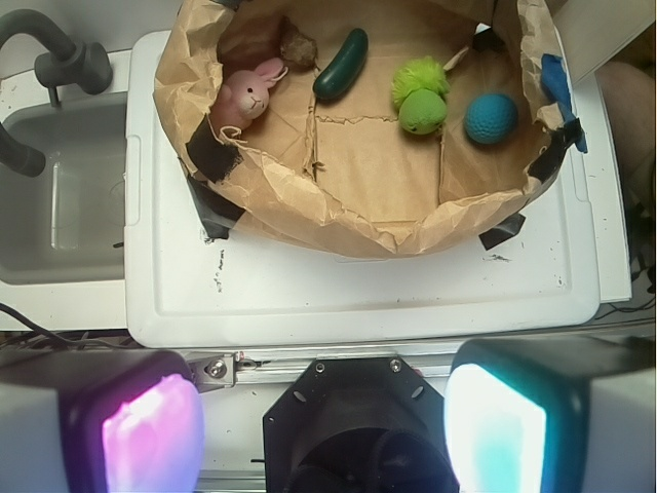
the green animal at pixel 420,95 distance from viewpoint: 26 centimeters
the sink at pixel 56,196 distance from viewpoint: 37 centimeters
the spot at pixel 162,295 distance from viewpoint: 30 centimeters
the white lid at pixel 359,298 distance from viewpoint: 30 centimeters
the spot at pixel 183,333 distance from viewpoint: 30 centimeters
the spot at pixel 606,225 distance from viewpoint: 29 centimeters
